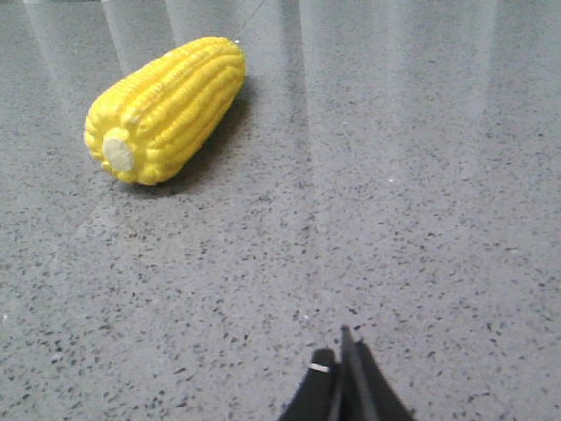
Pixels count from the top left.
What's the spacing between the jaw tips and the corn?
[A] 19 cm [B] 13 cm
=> [A] 19 cm
